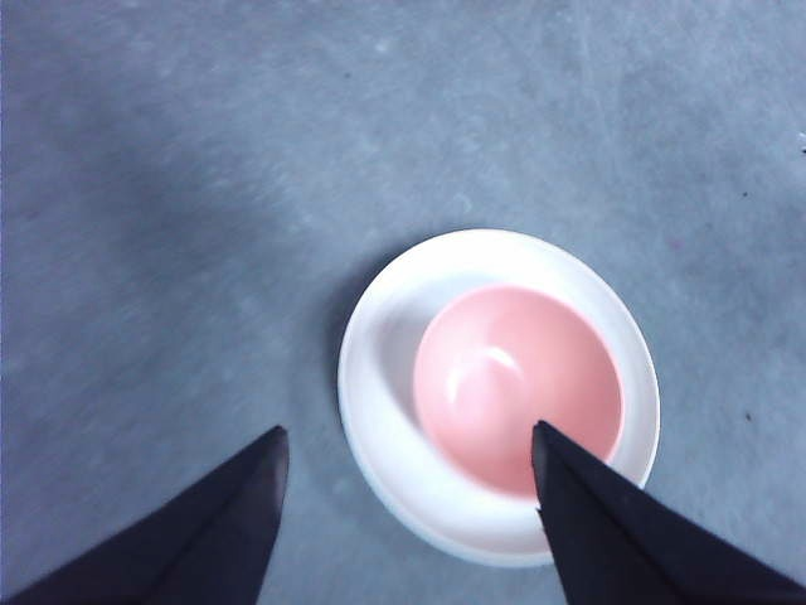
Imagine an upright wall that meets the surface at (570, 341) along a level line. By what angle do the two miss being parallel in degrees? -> 23
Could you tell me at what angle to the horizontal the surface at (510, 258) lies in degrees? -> 32
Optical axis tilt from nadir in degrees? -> 22
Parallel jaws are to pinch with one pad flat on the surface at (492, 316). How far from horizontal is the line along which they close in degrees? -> 11
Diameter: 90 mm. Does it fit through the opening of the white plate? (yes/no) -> Yes.
